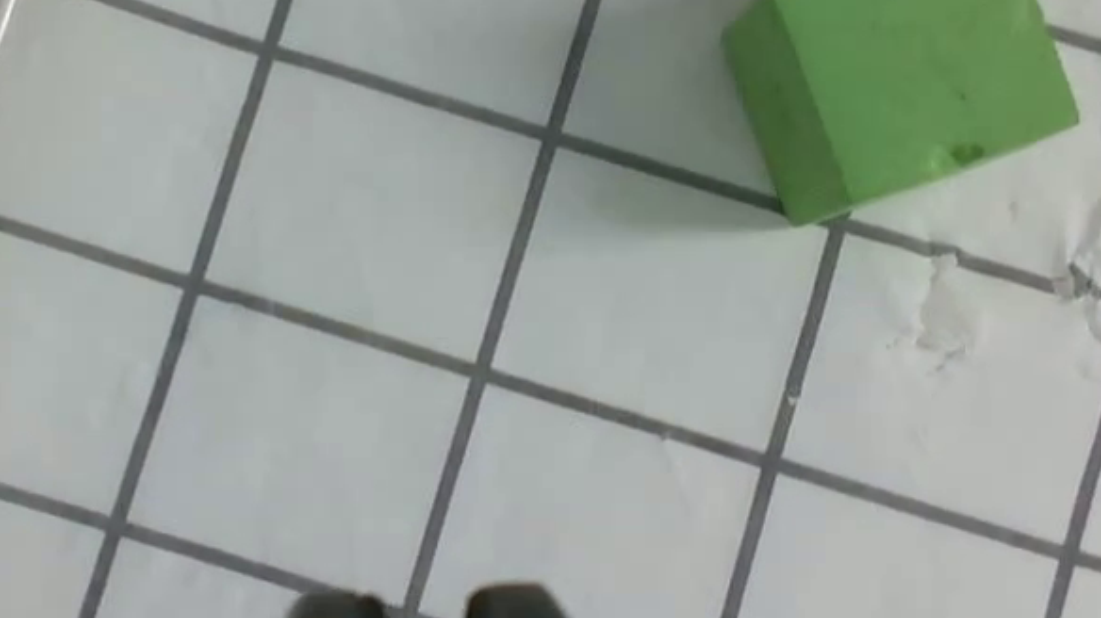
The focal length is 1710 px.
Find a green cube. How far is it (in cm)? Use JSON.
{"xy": [894, 51], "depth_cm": 24.6}
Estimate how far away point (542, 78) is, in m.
0.283
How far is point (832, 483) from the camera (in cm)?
27.6
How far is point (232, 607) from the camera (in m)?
0.273
